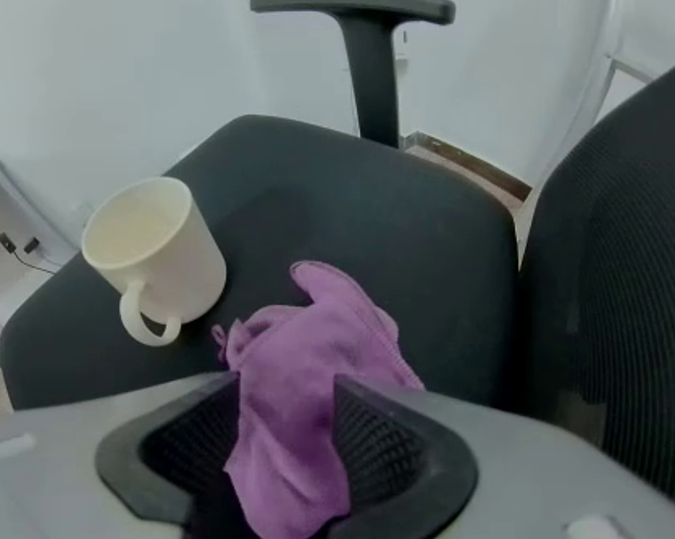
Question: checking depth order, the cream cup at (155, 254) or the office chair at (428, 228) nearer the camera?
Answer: The cream cup

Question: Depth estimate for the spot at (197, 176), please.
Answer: 27.3 cm

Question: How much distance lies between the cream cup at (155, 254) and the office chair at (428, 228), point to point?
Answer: 22.3 cm

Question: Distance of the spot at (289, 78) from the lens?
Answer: 74.3 cm

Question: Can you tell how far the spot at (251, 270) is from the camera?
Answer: 20.4 cm

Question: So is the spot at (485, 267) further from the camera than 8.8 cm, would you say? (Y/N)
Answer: Y

